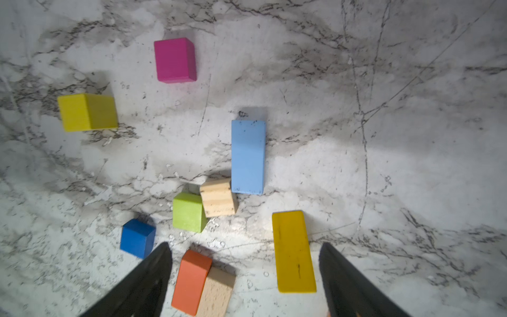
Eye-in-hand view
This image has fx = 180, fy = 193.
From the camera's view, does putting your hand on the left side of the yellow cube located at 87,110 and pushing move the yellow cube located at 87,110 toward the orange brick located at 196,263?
Yes.
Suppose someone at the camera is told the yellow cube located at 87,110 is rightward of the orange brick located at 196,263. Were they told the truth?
No.
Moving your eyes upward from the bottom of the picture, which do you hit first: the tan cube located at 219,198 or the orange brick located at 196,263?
The orange brick.
